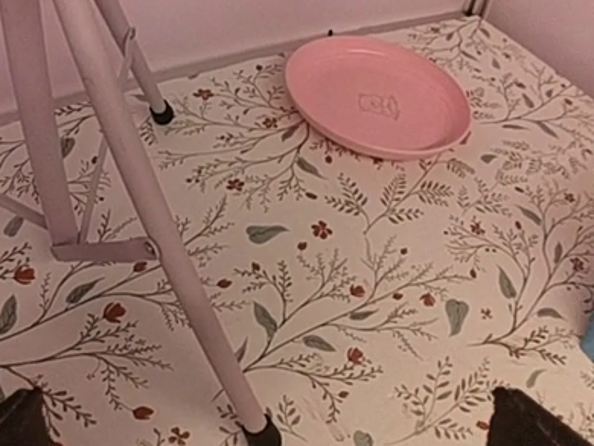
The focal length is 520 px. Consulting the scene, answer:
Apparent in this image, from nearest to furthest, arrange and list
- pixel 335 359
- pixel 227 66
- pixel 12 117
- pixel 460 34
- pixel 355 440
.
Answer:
pixel 355 440 < pixel 335 359 < pixel 12 117 < pixel 227 66 < pixel 460 34

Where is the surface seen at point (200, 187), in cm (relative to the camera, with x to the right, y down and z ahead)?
(-7.9, -2.8, 42.0)

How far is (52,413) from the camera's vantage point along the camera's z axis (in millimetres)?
282

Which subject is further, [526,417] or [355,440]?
[355,440]

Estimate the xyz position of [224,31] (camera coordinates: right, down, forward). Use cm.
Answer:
(-8.0, -21.2, 54.4)

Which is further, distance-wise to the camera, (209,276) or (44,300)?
(209,276)

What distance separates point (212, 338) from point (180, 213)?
0.181 m

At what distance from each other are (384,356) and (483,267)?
12.7 cm

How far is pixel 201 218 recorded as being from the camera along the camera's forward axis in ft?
1.317

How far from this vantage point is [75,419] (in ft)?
0.928

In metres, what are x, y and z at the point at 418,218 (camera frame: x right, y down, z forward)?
(0.104, -0.003, 0.439)

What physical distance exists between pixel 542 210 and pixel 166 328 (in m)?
0.363

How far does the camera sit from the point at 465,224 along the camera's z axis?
443 mm

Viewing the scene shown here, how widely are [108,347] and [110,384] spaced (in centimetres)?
2.6

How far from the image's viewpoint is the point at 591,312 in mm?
400

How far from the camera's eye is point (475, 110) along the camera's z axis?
56.3cm

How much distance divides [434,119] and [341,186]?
0.151 meters

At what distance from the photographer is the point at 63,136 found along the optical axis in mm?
432

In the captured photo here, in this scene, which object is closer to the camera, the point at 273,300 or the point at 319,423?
the point at 319,423

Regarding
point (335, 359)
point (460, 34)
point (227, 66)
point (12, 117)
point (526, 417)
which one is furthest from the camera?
point (460, 34)

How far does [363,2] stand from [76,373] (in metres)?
0.560

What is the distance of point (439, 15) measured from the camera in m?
0.742

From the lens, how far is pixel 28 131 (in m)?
0.238
